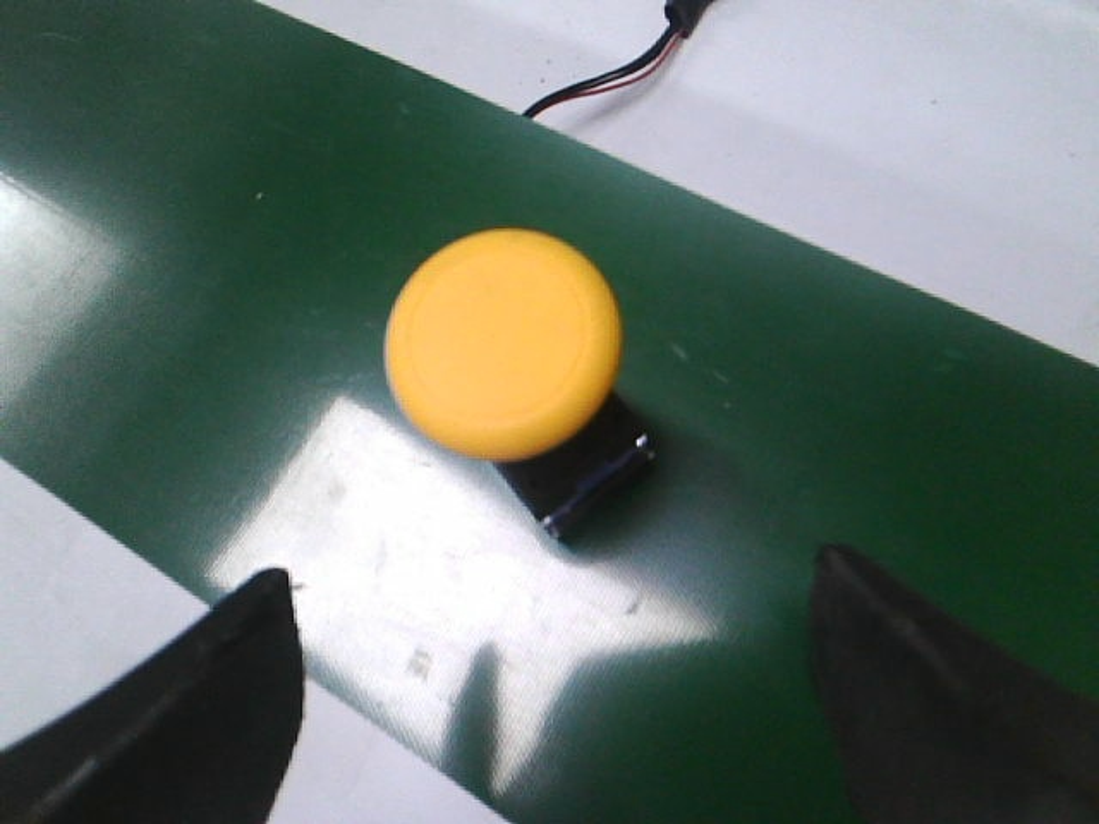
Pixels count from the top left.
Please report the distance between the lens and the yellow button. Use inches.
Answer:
approximately 5.0 inches
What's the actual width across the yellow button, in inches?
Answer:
approximately 1.4 inches
